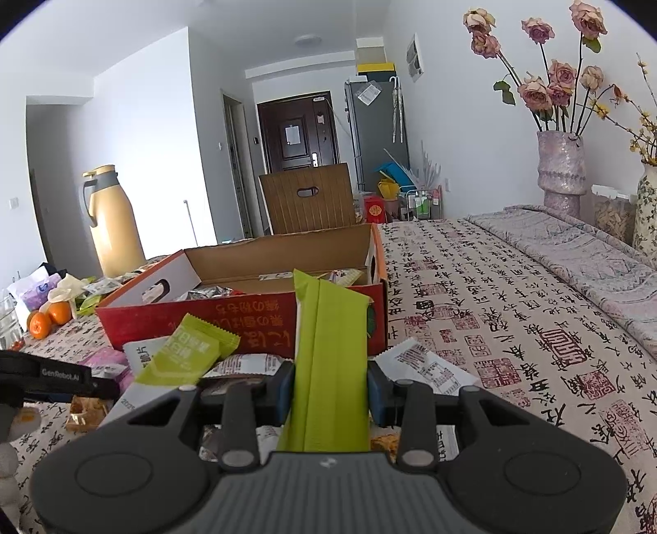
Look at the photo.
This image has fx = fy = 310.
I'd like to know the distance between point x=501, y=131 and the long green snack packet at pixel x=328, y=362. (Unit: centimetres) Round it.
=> 126 centimeters
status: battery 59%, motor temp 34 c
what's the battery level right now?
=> the battery is at 59%.
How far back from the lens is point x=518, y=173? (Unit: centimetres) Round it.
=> 90 centimeters
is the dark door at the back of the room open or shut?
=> it's shut
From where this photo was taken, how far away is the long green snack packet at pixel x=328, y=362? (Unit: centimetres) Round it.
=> 12 centimeters
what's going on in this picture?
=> a black gripper is holding a green packet over a cluttered table with a cardboard box, snacks, oranges and vases of flowers, in a white-walled home.
